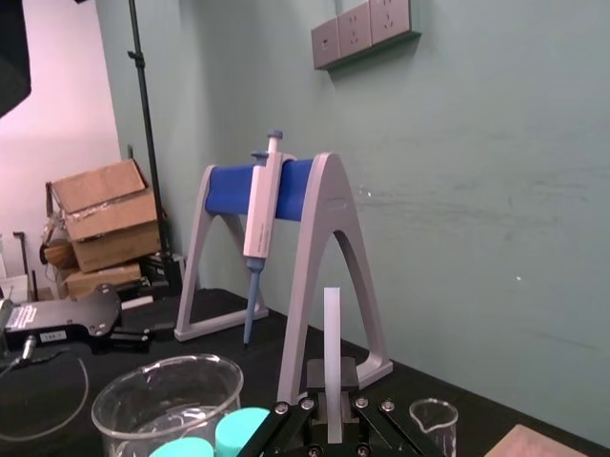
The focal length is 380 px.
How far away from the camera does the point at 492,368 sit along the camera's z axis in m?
0.677

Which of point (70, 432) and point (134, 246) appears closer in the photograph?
point (70, 432)

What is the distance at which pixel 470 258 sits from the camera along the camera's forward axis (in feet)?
2.214

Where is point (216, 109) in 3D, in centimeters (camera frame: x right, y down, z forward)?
(-31.8, -43.3, 129.8)

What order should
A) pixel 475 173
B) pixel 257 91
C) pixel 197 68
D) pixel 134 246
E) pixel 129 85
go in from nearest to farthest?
pixel 475 173
pixel 257 91
pixel 197 68
pixel 134 246
pixel 129 85

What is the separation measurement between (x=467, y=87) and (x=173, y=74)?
1.287 meters

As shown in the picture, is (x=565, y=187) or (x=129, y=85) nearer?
(x=565, y=187)

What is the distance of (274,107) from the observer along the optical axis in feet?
3.435

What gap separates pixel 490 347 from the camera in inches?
26.49

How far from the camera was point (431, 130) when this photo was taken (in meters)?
0.693

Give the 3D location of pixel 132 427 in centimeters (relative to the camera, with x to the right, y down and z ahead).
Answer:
(-12.5, 13.7, 26.4)

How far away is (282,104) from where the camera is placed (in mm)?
1015

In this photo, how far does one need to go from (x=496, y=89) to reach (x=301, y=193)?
0.403 meters

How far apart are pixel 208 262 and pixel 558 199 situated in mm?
1330

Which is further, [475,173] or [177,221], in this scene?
[177,221]

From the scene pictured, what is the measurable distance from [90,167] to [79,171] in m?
0.065

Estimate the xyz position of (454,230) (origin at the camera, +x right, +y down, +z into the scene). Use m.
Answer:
(0.268, -0.007, 0.689)

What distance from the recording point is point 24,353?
0.336 metres

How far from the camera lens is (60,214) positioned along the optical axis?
1.649 meters

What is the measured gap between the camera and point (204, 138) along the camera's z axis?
1.413 m

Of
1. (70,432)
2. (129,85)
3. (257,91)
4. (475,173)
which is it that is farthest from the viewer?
(129,85)

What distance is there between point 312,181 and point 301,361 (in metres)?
0.183

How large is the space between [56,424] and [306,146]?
0.760 metres
